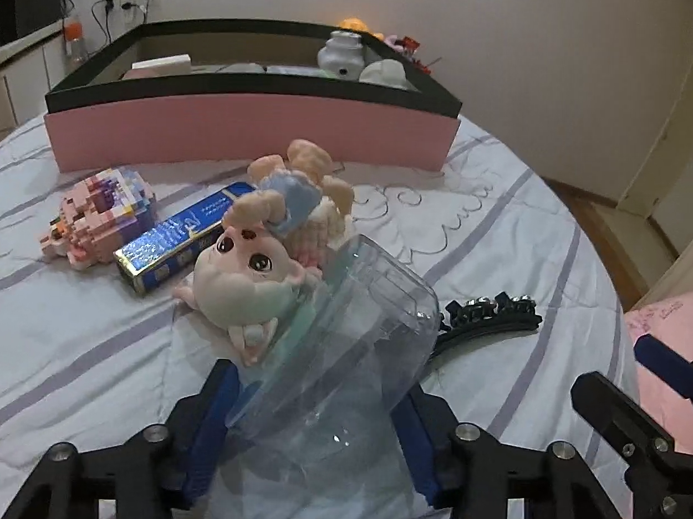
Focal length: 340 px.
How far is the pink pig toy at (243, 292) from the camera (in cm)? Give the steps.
Physical span ≈ 3.5 cm
Edges: (213, 323), (285, 249)
Apparent span = √((285 - 213)² + (323 - 249)²) = 103 px
Distance = focal length × physical span / apparent span = 340 × 3.5 / 103 = 11.6 cm
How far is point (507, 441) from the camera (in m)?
0.107
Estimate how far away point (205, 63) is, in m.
0.310
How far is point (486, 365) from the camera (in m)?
0.129
